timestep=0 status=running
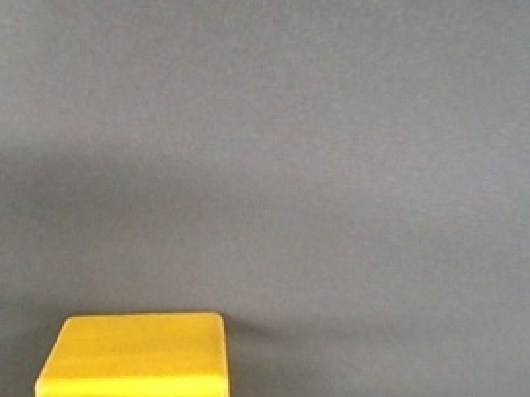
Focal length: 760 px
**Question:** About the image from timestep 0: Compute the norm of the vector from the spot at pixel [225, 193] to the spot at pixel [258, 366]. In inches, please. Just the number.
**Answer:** 2.3

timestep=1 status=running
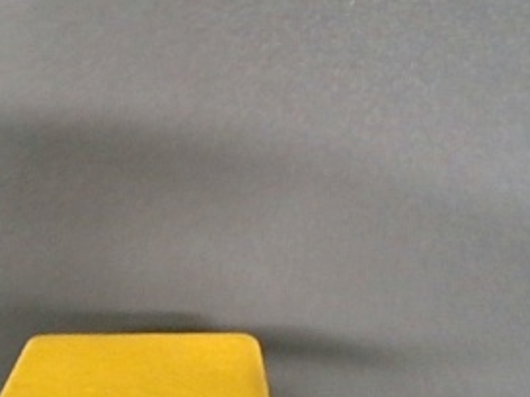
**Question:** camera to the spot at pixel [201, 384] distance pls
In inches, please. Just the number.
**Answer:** 5.6

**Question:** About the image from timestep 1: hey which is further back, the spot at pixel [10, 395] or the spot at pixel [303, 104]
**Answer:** spot at pixel [303, 104]

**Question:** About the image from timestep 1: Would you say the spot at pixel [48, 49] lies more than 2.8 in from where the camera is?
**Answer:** Yep

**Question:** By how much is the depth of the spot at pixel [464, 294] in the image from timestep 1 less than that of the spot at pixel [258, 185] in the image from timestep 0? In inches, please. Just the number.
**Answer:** 1.4

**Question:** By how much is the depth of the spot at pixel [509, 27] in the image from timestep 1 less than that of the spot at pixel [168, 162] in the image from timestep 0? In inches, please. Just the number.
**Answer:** 1.8

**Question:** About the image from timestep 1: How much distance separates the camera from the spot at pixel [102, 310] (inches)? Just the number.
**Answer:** 7.4

